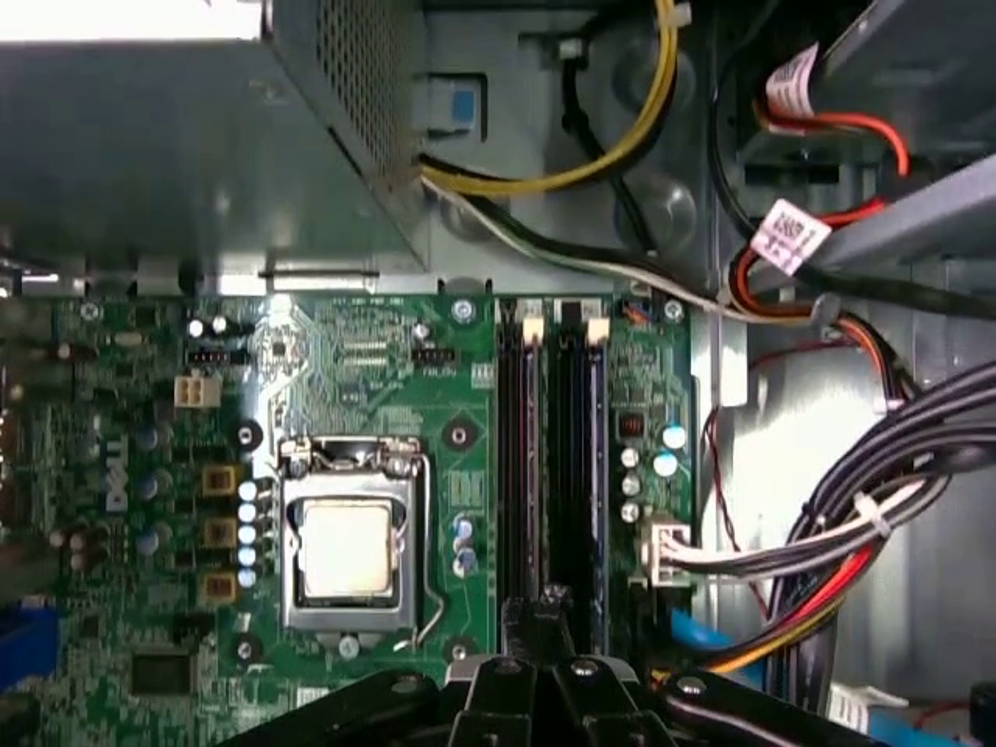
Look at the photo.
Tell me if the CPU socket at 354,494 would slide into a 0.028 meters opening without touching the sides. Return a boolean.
False
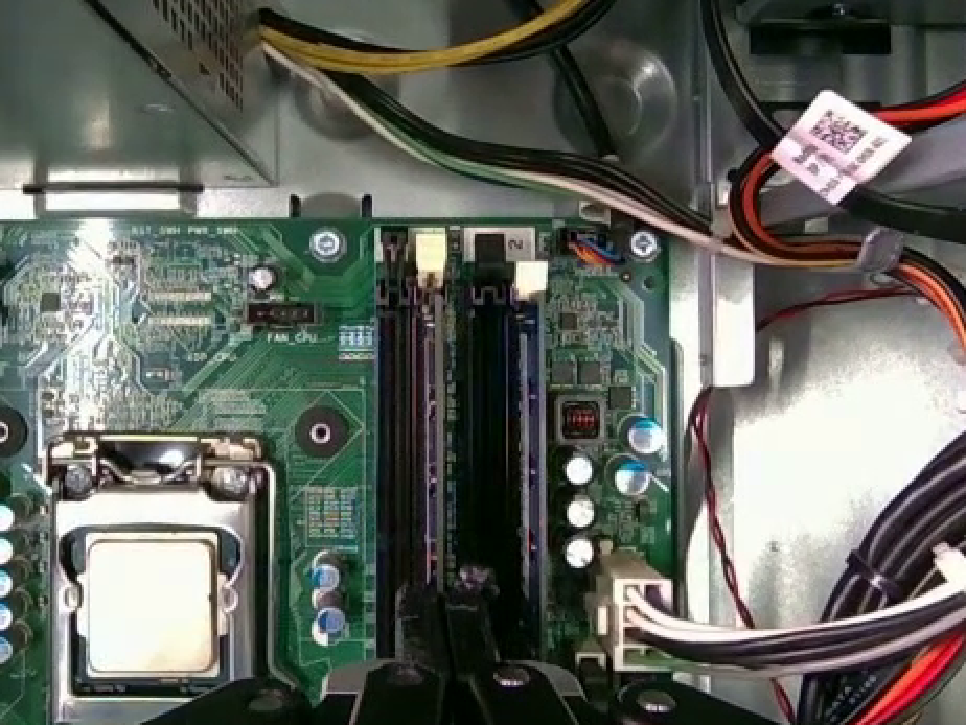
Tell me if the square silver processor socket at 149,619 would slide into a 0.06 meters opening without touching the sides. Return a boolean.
True
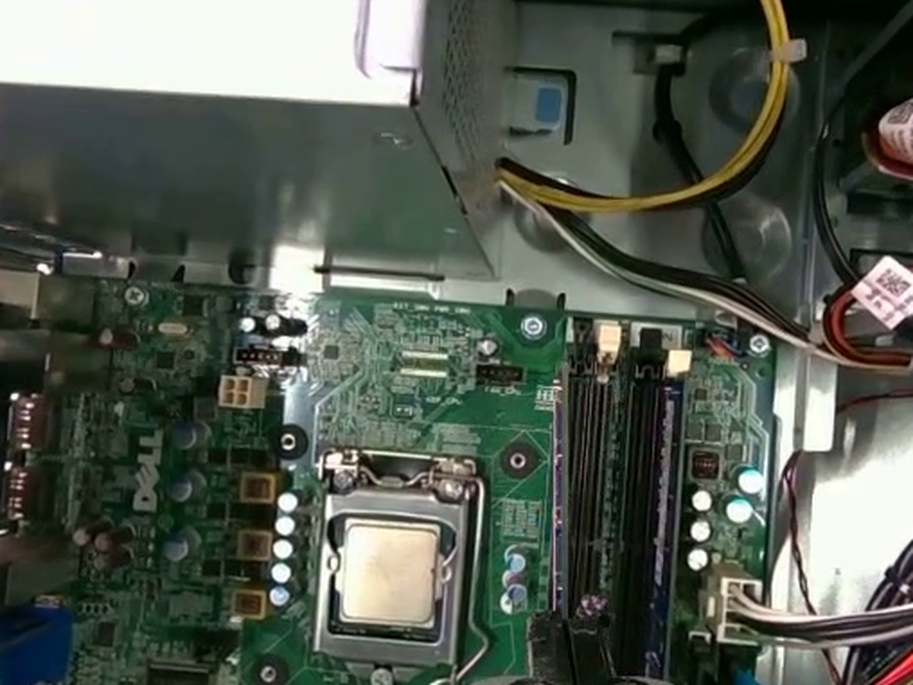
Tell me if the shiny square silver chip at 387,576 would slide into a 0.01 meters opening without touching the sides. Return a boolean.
False
